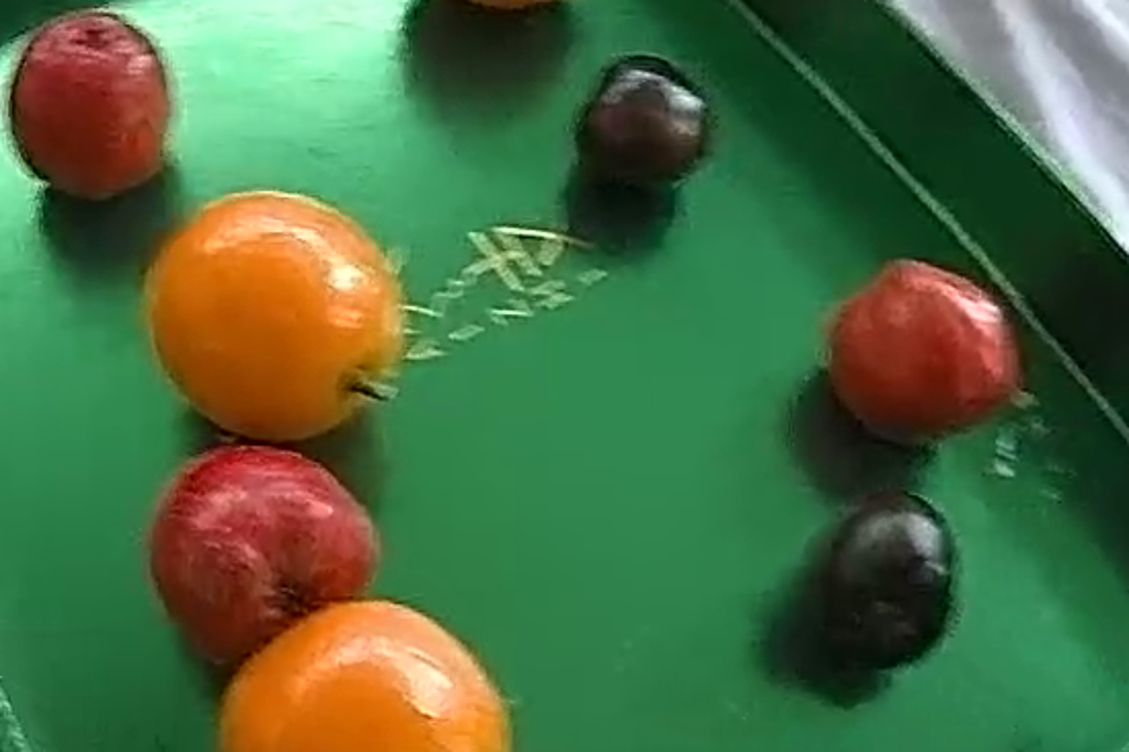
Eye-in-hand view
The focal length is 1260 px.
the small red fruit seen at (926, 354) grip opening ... 3 centimetres
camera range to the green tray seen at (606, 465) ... 22 centimetres
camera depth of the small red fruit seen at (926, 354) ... 21 centimetres
